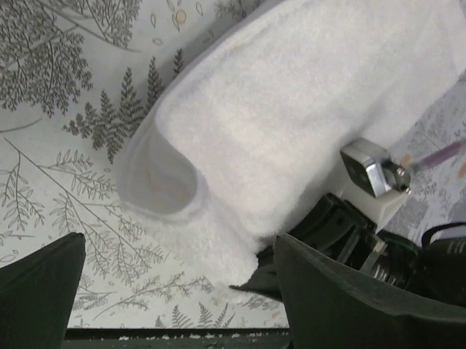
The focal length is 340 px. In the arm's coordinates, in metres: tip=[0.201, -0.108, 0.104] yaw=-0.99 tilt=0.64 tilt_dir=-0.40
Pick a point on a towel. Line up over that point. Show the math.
Towel: at (327, 72)
Where the gripper would land: (99, 156)
Offset right in the picture ≈ 0.182 m
Offset up in the picture ≈ 0.038 m
Picture right, in the arm's axes = (cos(yaw), sin(yaw)) = (cos(-0.99), sin(-0.99)) = (0.549, -0.836)
Picture up, in the arm's axes = (-sin(yaw), cos(yaw)) = (0.836, 0.549)
Move = offset right · picture right + offset up · picture up = 0.182 · (0.549, -0.836) + 0.038 · (0.836, 0.549) = (0.132, -0.131) m
Goal = tip + move = (0.201, -0.108) + (0.132, -0.131) = (0.333, -0.239) m
Length of the move = √(0.132² + (-0.131)²) = 0.186 m
Lined up before moving (within 0.02 m)? 0.186 ≥ 0.02, so no
